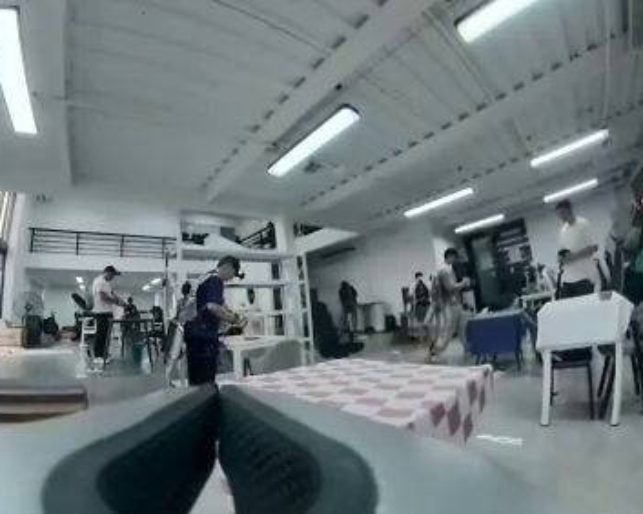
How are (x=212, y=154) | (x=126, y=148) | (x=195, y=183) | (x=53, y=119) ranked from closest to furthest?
(x=53, y=119) < (x=126, y=148) < (x=212, y=154) < (x=195, y=183)

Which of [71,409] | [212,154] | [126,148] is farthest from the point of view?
[212,154]

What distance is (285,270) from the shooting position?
4513mm

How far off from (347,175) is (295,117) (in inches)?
77.18

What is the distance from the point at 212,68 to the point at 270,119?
827mm

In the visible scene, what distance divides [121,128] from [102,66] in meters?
0.826

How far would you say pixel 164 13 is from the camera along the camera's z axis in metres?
1.202

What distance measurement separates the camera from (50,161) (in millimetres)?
1992

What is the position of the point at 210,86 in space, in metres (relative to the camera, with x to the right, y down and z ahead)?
(-0.851, -1.467, 1.961)

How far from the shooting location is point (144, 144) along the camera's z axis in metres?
2.431

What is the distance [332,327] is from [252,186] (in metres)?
2.430

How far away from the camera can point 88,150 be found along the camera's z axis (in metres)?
2.171

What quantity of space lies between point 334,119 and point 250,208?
2478mm

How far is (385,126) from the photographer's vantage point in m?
3.108

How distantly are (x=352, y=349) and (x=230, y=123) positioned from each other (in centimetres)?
334.4

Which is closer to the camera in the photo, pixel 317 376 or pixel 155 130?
pixel 317 376

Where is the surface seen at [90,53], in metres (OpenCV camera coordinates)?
(-1.526, -1.520, 1.209)

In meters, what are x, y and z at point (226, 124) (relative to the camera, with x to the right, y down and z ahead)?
(-0.894, -1.361, 2.505)

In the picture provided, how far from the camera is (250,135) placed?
270.8 cm

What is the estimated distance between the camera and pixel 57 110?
4.490ft

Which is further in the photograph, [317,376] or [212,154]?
[212,154]

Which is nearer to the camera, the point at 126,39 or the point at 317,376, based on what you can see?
the point at 317,376

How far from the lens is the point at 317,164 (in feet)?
9.845
